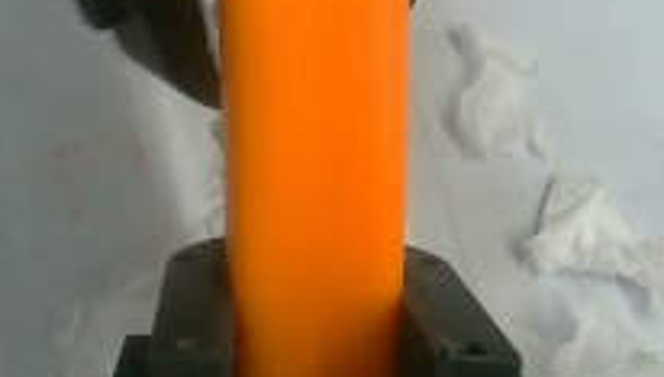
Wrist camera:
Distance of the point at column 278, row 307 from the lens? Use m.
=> 0.084 m
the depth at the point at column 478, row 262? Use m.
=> 0.222 m
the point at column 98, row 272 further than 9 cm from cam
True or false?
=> true
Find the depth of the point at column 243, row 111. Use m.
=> 0.082 m
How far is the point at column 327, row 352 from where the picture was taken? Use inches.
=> 3.4 in
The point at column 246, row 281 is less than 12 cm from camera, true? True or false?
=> true
